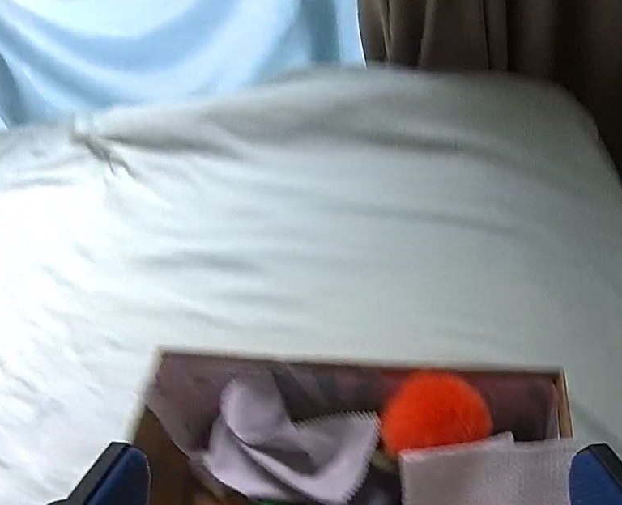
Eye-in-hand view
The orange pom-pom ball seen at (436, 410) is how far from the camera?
roughly 28.7 cm
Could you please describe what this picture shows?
An open box containing greyish cloths and a fuzzy orange ball sits on a pale-covered surface like a bed, with light blue fabric and a dark curtain behind it and two gripper fingertips at the lower edges.
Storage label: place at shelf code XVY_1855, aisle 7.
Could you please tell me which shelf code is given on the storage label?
XVY_1855
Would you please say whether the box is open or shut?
Open at the top
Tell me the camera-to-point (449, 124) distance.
roughly 64.2 cm
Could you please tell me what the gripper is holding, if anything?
The gripper doesn't appear to be holding anything between its fingers.
